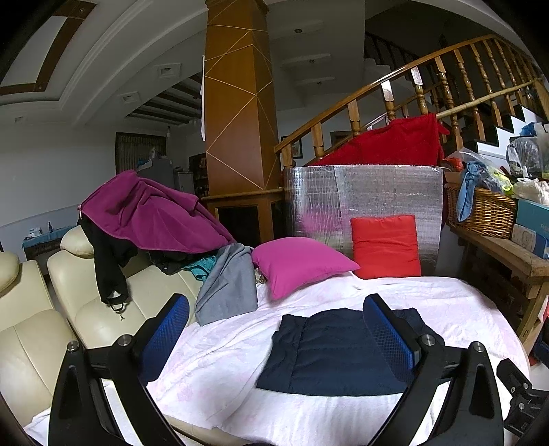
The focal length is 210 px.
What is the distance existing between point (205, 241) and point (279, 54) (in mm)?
3202

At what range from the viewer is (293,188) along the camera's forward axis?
1.298 m

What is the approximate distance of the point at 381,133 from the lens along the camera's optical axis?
1049mm

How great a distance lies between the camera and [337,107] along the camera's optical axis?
1128 millimetres

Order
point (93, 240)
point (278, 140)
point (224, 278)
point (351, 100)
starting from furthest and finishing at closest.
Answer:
1. point (278, 140)
2. point (351, 100)
3. point (224, 278)
4. point (93, 240)

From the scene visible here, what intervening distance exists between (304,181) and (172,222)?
826 mm

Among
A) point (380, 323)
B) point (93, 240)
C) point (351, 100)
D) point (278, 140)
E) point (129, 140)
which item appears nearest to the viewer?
point (380, 323)

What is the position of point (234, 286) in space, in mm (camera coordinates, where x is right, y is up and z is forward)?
(-169, -217, 864)

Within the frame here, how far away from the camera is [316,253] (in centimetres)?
87.6

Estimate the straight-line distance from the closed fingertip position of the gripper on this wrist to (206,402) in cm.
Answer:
48.6

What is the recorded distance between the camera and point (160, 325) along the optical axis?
3.09 inches

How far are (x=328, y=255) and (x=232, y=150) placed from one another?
0.805 metres

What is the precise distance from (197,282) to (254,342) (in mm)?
374

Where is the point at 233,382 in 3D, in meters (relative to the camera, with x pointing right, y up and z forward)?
(-0.111, -0.392, 0.456)

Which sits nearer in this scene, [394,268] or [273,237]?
[394,268]

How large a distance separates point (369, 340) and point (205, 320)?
58.5cm

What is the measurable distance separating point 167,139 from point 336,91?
4028 millimetres

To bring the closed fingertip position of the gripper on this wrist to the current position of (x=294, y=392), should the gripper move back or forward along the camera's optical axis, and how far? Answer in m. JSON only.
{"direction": "forward", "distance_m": 0.259}

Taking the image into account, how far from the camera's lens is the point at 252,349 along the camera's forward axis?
58.9 cm

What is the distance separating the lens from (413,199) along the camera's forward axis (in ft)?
3.433

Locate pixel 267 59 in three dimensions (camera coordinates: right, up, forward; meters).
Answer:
(-0.057, 1.314, 1.176)

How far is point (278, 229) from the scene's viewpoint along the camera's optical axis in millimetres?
1302

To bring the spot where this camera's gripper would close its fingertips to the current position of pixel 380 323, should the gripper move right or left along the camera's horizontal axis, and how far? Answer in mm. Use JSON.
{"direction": "right", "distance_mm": 51}

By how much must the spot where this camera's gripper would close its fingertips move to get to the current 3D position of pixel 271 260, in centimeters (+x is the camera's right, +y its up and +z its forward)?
(-1.1, -6.9, 73.7)

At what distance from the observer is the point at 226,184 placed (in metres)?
1.209

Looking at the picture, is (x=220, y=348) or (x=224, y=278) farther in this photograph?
(x=224, y=278)

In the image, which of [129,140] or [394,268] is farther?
[129,140]
